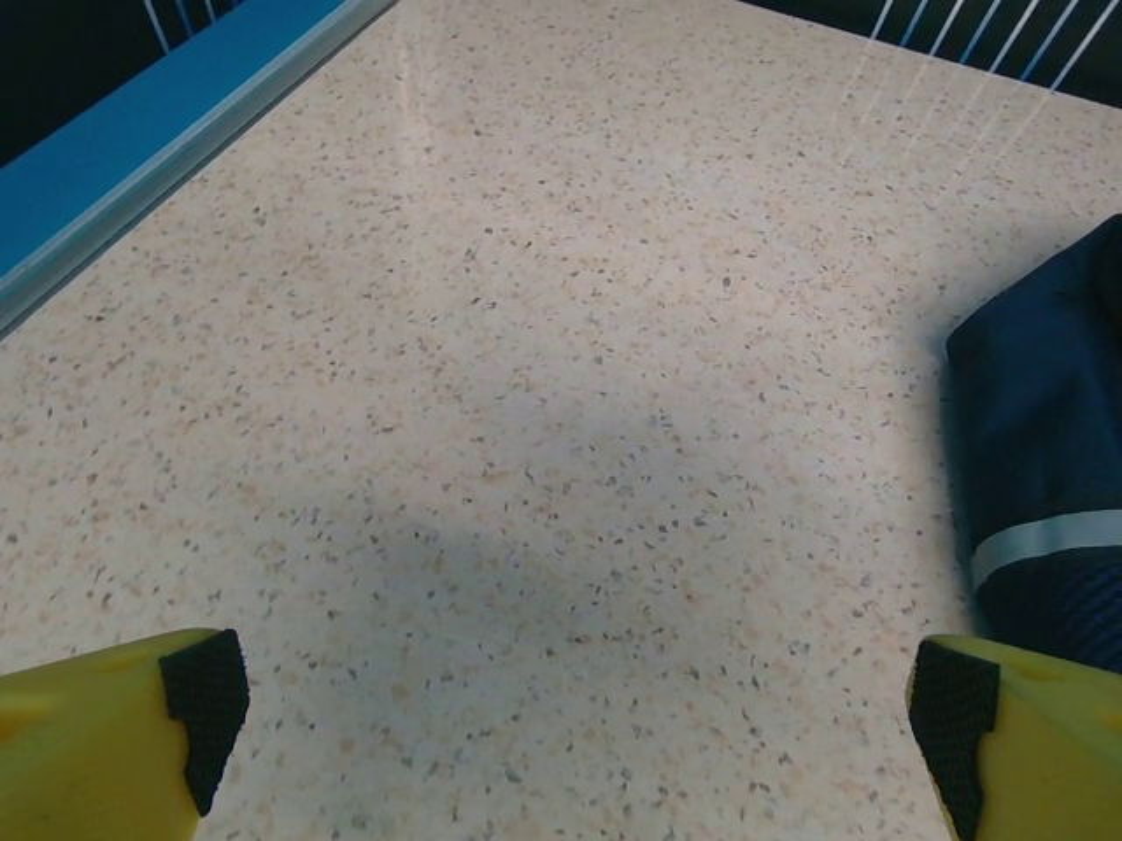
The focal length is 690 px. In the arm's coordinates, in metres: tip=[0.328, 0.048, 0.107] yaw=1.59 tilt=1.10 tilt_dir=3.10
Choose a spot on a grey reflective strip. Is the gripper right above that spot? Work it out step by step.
Grey reflective strip: pixel (1089, 530)
Where the gripper would land: (523, 775)
Gap right in the picture ≈ 0.144 m
Gap up in the picture ≈ 0.055 m
Picture right, in the arm's axes = (cos(yaw), sin(yaw)) = (cos(1.59), sin(1.59)) = (-0.019, 1.000)
Picture up, in the arm's axes = (-sin(yaw), cos(yaw)) = (-1.000, -0.019)
Move = gap right × picture right + gap up × picture up = 0.144 × (-0.019, 1.000) + 0.055 × (-1.000, -0.019) = (-0.058, 0.143) m
Goal = tip + move = (0.328, 0.048) + (-0.058, 0.143) = (0.270, 0.191) m
Length of the move = √((-0.058)² + 0.143²) = 0.154 m
Lined up (within 0.02 m)? 0.154 ≥ 0.02, so no
